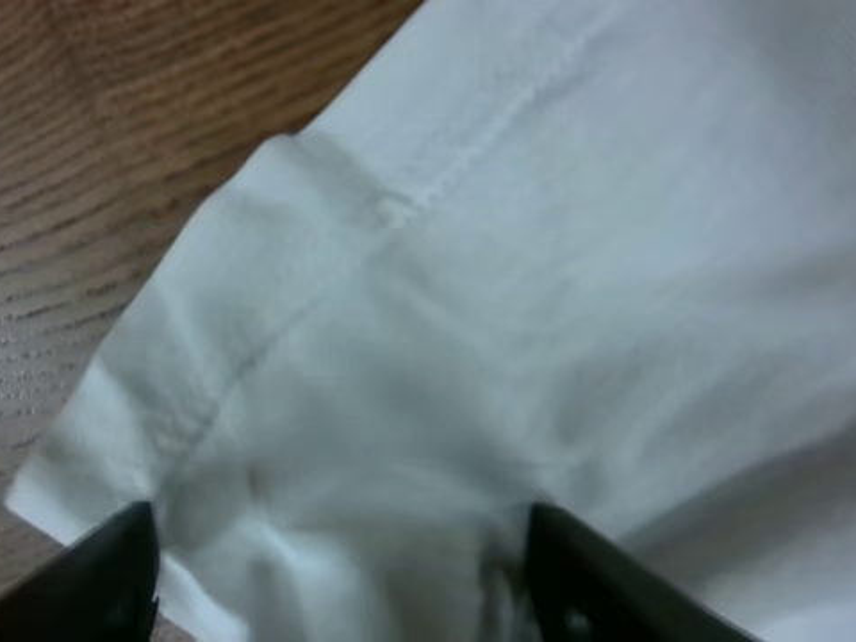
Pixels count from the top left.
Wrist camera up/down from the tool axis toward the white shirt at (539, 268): up
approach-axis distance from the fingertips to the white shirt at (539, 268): 0.5 inches
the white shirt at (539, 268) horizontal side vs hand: right
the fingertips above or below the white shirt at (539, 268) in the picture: below
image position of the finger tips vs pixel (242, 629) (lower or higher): higher
